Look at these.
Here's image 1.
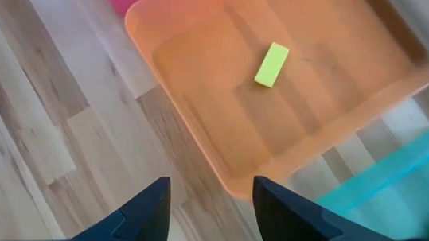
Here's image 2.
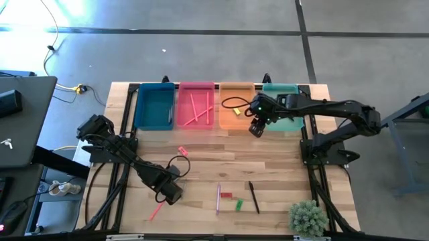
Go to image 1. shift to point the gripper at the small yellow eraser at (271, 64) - 7.3cm to the right, 3.8cm up
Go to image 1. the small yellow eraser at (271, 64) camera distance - 26.7cm
